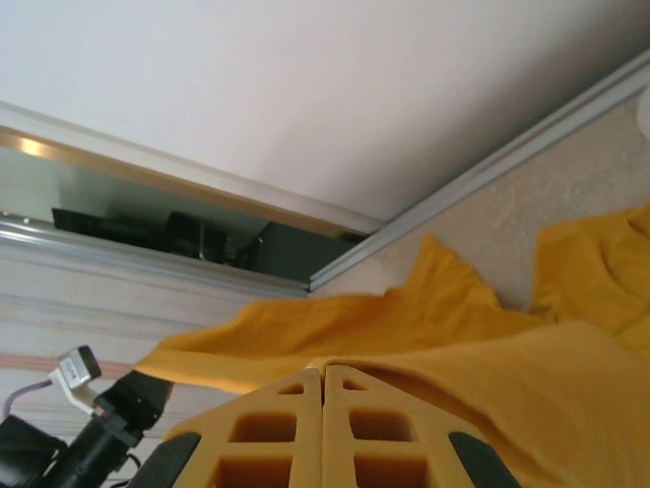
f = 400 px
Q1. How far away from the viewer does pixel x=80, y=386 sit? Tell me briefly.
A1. About 44.0cm from the camera.

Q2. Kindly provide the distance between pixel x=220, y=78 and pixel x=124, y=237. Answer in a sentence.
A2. They're about 327.3cm apart.

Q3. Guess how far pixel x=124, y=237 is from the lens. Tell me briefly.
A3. Maybe 341.8cm.

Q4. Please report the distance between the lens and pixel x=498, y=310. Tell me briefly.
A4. Depth: 48.4cm.

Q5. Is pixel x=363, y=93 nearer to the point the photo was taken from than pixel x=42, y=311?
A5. yes

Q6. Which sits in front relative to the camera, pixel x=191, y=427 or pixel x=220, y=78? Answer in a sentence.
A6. Pixel x=191, y=427 is closer to the camera.

